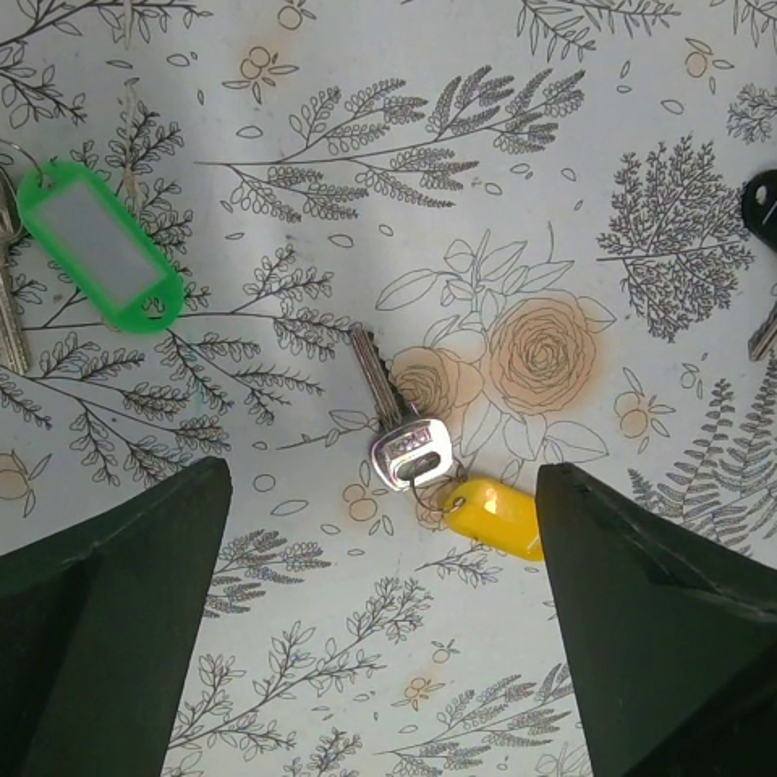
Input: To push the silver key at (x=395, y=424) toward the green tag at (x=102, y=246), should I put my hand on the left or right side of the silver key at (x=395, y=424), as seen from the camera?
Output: right
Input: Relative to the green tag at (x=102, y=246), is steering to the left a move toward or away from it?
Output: toward
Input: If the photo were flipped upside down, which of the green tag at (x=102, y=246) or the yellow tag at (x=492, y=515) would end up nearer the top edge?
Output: the yellow tag
